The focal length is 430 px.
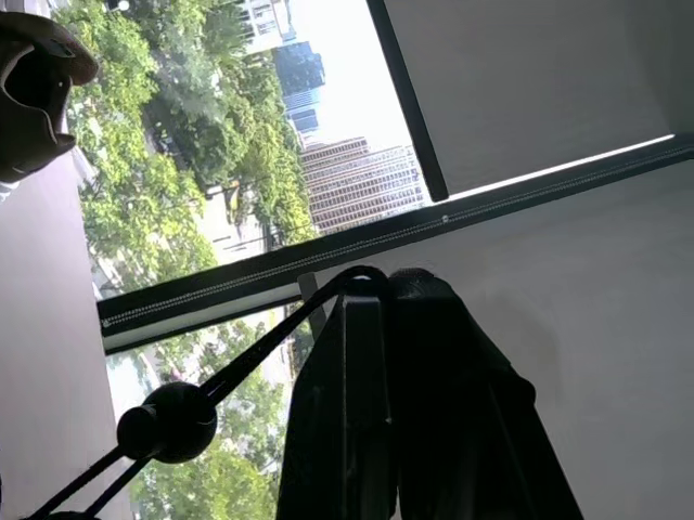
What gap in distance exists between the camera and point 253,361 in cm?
13.1

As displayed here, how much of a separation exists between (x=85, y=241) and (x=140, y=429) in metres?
0.476

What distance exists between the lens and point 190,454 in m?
0.111

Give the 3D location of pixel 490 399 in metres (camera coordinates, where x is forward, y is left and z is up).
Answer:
(0.060, -0.021, -0.020)

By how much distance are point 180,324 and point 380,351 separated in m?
0.705

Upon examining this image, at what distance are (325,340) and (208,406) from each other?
0.225ft

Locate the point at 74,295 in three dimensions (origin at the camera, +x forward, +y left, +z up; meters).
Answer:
(0.459, 0.288, -0.039)

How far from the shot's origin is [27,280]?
1.295 feet

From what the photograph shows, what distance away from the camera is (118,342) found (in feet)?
2.220

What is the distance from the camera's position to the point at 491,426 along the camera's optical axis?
5.8 centimetres

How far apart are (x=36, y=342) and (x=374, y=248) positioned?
43.1 centimetres

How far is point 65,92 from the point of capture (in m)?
0.341

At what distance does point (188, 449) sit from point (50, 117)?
332 millimetres

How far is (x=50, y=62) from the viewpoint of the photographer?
13.17 inches

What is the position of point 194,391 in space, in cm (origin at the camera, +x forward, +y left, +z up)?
(12.3, 4.2, -3.8)

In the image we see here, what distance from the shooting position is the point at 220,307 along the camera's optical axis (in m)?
0.703

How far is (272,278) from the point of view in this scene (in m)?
0.697
